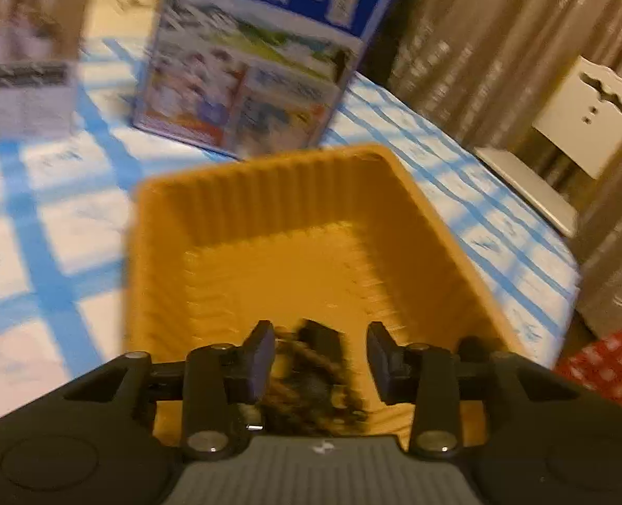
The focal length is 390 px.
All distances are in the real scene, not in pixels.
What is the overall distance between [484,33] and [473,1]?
15.8cm

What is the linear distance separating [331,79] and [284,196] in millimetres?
160

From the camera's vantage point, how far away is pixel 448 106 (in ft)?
5.339

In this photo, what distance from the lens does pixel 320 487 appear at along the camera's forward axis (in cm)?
5.1

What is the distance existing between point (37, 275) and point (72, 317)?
0.160 ft

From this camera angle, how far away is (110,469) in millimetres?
50

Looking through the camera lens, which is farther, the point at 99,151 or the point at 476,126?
the point at 476,126

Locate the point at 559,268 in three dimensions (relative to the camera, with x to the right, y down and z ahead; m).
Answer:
(0.437, 0.034, 0.587)

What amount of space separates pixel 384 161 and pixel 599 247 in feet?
4.895

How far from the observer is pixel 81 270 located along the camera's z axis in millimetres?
262

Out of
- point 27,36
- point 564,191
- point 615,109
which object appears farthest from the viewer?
point 564,191

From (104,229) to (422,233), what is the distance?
0.843 feet

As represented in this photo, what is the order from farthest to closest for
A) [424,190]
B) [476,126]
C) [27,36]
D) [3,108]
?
1. [476,126]
2. [424,190]
3. [3,108]
4. [27,36]

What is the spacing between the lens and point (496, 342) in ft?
0.674

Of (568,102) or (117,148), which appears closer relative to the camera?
(117,148)

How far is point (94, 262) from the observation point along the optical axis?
272 mm

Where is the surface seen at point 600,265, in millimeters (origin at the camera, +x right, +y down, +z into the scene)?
(1208, 69, 1304)

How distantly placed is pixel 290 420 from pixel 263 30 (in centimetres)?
35.1

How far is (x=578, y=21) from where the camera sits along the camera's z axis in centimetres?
106.9

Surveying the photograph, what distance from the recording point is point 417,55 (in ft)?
5.332

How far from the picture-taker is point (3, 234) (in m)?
0.246

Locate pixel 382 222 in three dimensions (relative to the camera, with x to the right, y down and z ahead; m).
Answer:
(0.059, -0.024, 0.317)

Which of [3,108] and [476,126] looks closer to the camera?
[3,108]
